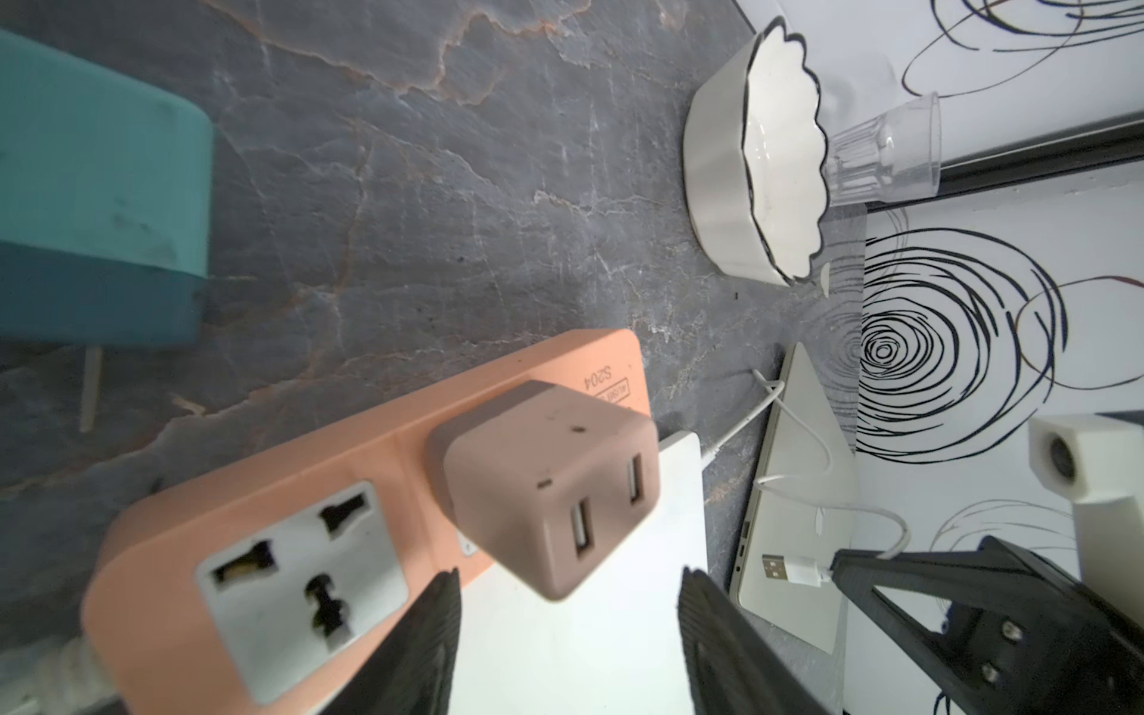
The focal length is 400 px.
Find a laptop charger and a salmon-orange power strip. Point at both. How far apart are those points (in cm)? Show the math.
Laptop charger: pixel (552, 471), depth ≈ 7.8 cm
Salmon-orange power strip: pixel (370, 446), depth ≈ 9.7 cm
Gap in the image plane ≈ 4.5 cm
Depth gap = 9.7 - 7.8 = 1.9 cm
Total distance = √(gap in the image plane² + depth gap²) = √(4.5² + 1.9²) = 4.9 cm
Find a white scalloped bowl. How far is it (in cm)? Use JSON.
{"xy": [773, 155], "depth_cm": 29.6}
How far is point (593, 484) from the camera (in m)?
0.082
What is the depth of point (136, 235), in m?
0.072
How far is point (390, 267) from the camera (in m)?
0.127
